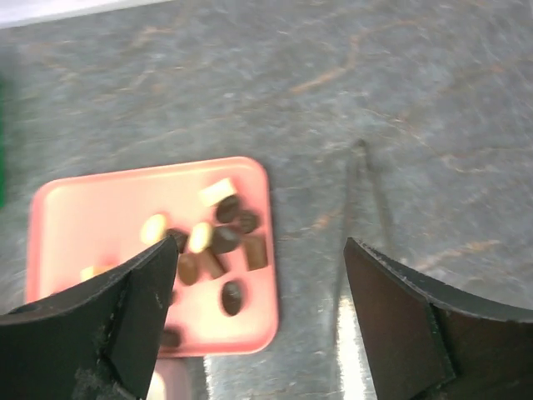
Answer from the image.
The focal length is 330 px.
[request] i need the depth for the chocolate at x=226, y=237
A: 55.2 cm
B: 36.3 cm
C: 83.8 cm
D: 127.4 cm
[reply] B: 36.3 cm
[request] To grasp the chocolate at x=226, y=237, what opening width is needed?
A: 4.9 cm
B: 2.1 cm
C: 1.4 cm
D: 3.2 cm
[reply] D: 3.2 cm
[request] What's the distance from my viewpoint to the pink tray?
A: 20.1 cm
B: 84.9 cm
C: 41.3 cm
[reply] C: 41.3 cm
